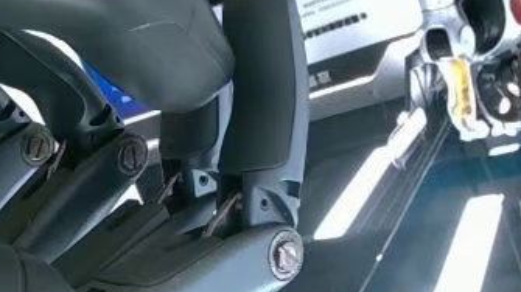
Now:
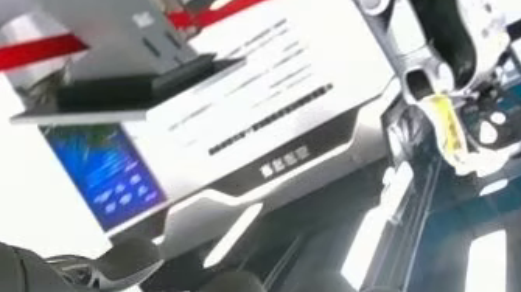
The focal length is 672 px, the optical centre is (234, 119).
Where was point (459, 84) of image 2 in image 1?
[481, 50]
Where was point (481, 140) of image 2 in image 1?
[492, 108]
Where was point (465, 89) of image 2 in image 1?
[487, 55]
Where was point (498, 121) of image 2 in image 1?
[514, 93]
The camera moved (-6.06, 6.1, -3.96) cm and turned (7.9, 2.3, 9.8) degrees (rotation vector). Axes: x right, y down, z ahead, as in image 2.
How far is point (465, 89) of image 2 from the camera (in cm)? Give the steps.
Match in image 1: (487, 55)
Lens distortion: small
Without the rotation = (487, 55) rotated by (-7.9, -2.3, -9.8) degrees = (449, 109)
Parallax in y = 109 - 89 = 20 px
Pixels from centre = 109 - 119 = -10 px
Depth = (focal length × move down - pixels from centre × move ahead) / parallax = (672 × 6.1 - (-10) × (-3.96)) / 20 = (4099.2 - 39.6) / 20 = 4059.6 / 20 = 203.0 cm
